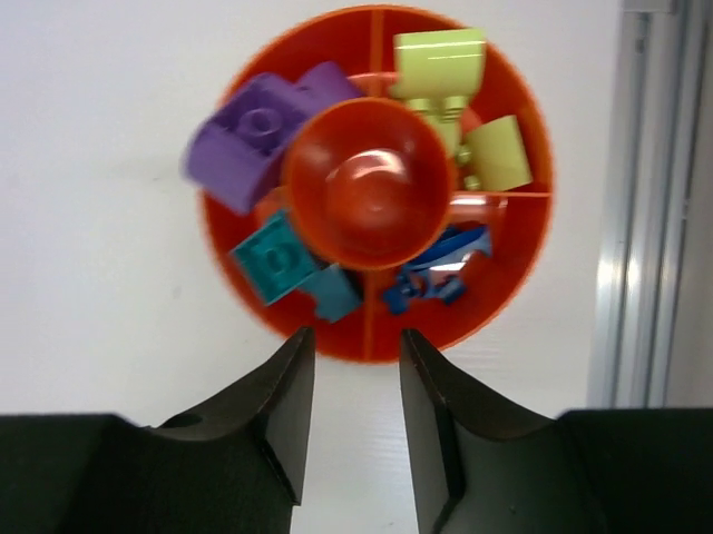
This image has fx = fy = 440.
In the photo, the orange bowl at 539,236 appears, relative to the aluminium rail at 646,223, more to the left.
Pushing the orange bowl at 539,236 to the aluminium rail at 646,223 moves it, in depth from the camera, farther
